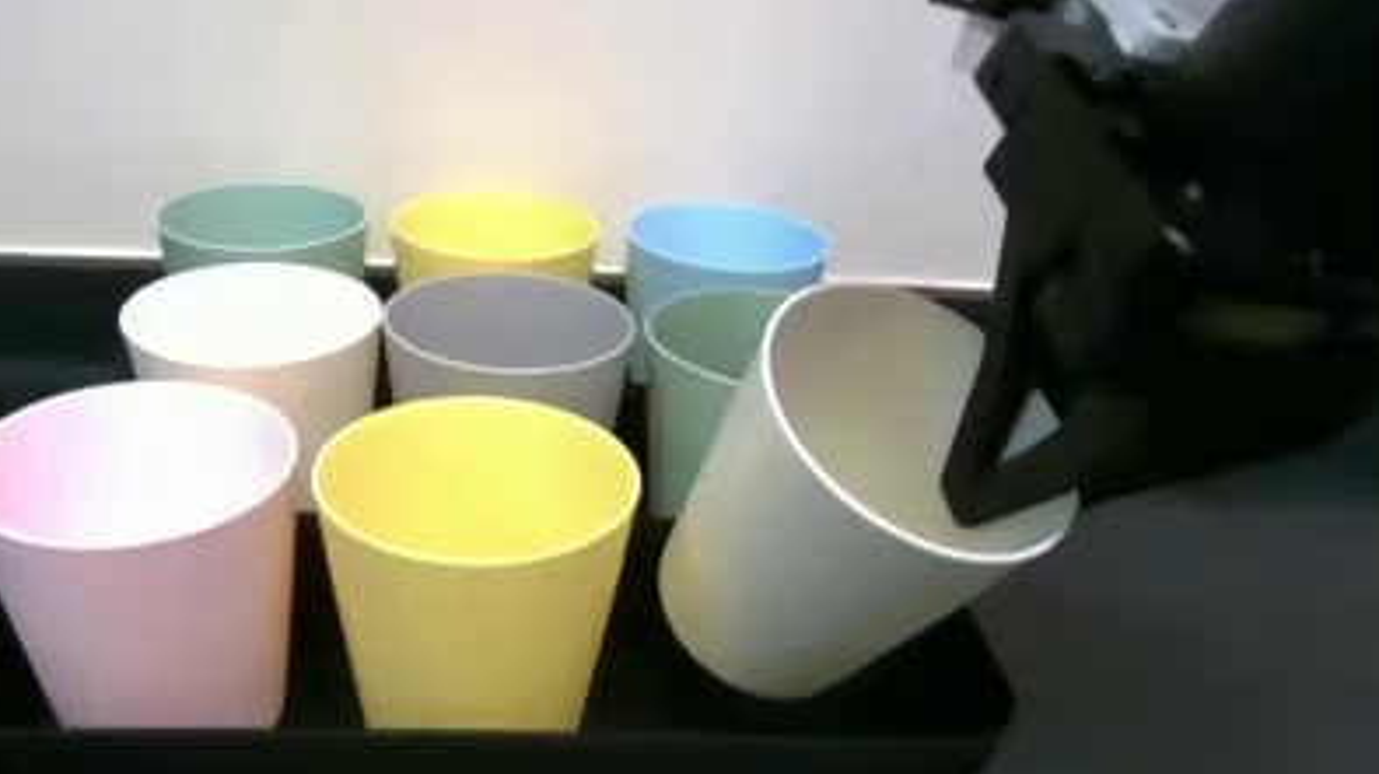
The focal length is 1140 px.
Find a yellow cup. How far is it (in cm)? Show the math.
Position in the image: (474, 488)
Edge pixels: (471, 725), (477, 395)
Size in the image = √((477 − 471)² + (725 − 395)²) = 330 px
Real size ≈ 8.3 cm
Depth = focal length × real size ÷ size in the image = 1140 × 8.3 ÷ 330 = 28.7 cm
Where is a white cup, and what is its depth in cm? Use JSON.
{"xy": [817, 565], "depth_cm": 23.6}
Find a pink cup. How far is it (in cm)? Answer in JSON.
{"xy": [124, 485], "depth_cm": 29.0}
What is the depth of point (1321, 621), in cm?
38.6
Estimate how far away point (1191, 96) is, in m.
0.182
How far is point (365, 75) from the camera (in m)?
0.450
